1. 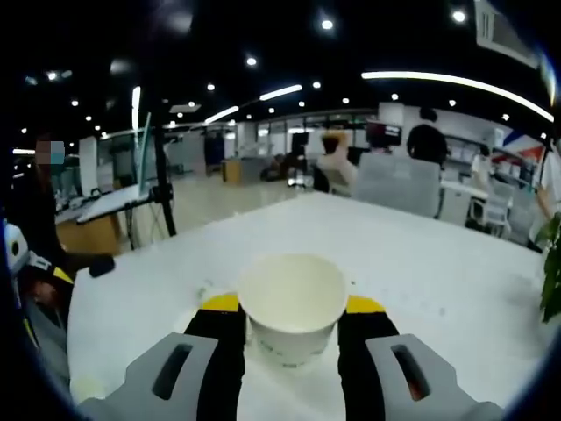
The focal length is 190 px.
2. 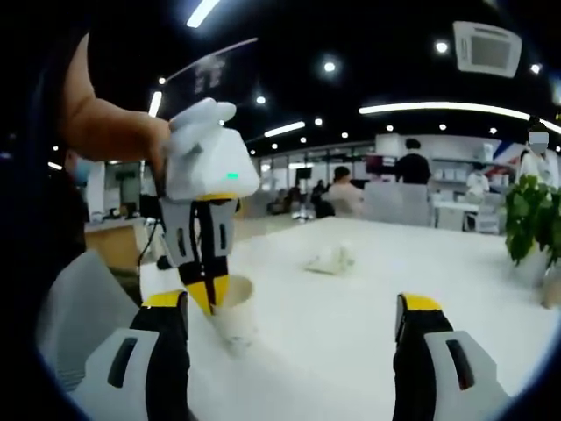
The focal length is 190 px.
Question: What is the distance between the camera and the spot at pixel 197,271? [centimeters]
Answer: 16.3

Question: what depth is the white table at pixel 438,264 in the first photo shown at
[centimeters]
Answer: 36.1

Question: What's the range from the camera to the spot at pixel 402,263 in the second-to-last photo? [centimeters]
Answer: 39.1

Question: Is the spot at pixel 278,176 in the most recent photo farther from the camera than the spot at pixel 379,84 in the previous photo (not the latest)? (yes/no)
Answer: yes

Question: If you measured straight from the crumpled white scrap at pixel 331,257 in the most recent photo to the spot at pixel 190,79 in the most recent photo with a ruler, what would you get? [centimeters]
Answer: 93.7

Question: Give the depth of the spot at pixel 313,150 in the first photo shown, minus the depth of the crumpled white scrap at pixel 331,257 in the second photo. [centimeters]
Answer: 442.7

